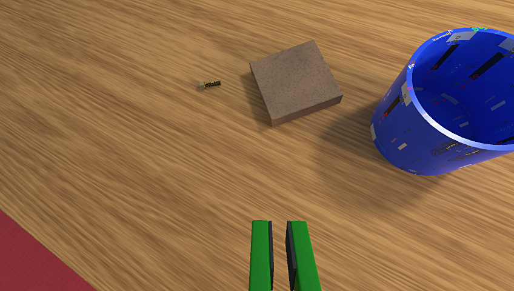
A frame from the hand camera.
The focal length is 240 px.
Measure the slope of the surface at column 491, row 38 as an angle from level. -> About 90 deg
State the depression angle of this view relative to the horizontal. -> About 70 deg
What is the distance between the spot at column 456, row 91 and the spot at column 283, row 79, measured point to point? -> About 179 mm
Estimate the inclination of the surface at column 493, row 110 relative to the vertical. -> About 1 deg
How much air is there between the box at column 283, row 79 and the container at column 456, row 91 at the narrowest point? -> About 38 mm
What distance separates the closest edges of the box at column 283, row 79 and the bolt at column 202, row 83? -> About 41 mm
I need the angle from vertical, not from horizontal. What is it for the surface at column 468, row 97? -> About 1 deg
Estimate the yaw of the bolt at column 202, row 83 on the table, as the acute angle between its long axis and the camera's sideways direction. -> About 4 deg
